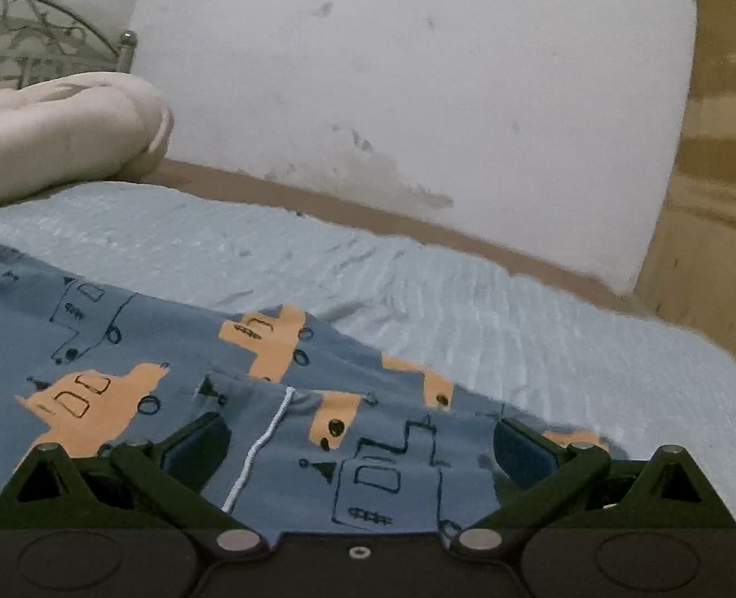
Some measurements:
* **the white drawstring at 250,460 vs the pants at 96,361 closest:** The white drawstring
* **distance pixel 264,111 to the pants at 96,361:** 1.47 metres
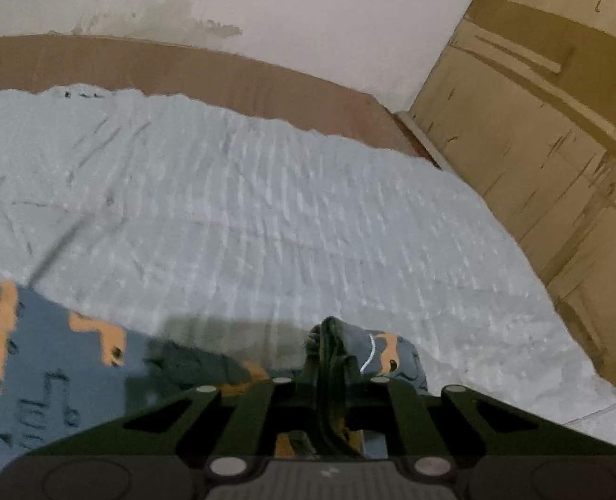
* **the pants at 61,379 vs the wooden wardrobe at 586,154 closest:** The pants
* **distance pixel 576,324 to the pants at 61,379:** 0.78 metres
